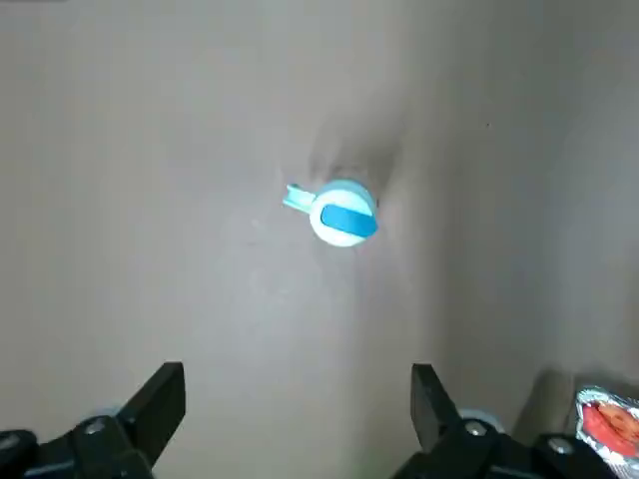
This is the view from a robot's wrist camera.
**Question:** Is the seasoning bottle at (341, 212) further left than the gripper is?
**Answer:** No

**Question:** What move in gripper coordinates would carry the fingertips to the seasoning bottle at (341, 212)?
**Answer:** 2.4cm right; 5.5cm up; 21.4cm forward

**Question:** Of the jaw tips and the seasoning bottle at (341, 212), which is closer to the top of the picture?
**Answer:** The seasoning bottle at (341, 212)

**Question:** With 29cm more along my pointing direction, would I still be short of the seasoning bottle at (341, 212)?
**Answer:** No

